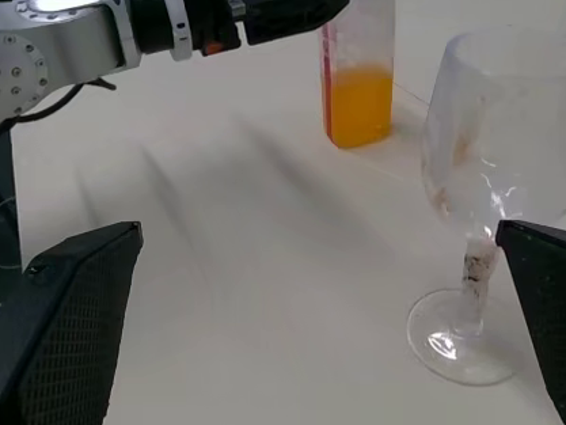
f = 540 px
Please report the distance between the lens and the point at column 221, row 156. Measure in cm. 46.8 centimetres
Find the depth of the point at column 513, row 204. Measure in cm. 22.3 centimetres
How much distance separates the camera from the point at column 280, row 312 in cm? 33.5 centimetres
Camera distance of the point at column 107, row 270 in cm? 8.4 centimetres
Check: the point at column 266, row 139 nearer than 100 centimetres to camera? yes
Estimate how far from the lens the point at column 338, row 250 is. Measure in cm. 37.2 centimetres
